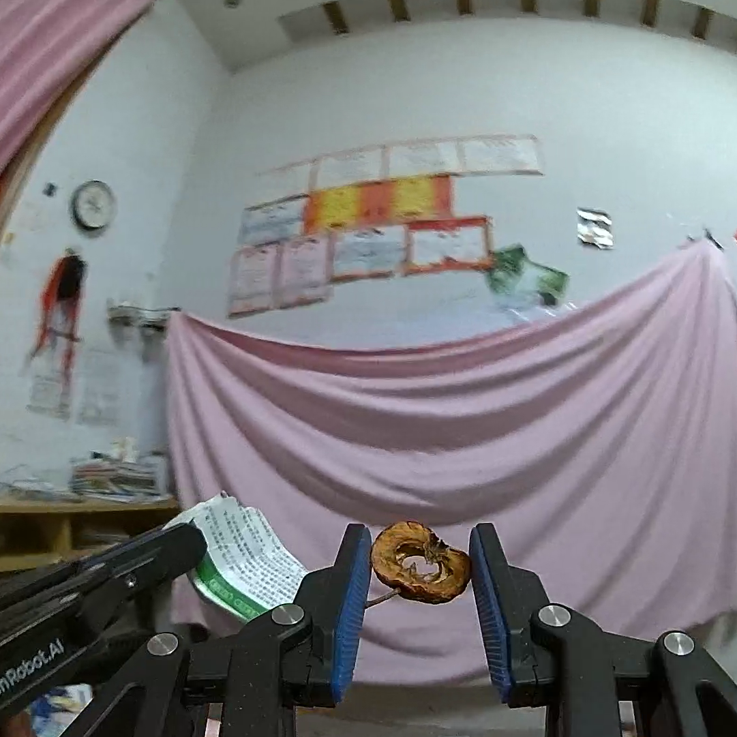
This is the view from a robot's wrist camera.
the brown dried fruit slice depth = 12 centimetres
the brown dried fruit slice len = 3 centimetres
